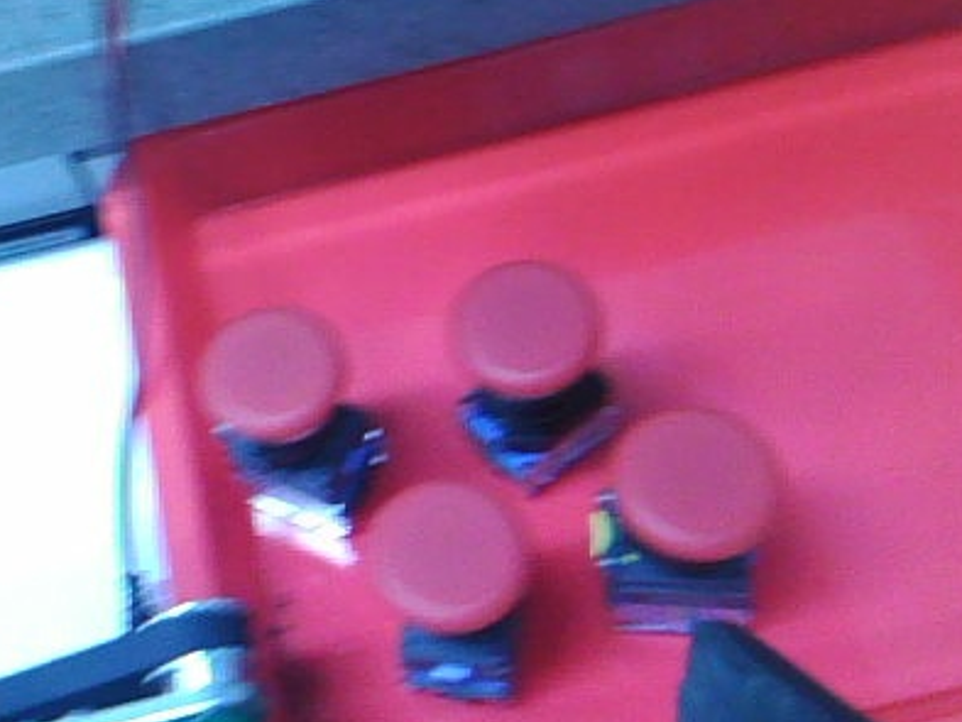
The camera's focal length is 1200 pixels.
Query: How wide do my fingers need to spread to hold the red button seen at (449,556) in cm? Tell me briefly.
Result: 3.7 cm or so.
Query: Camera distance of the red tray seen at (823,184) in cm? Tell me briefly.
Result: Estimated at 39.6 cm.
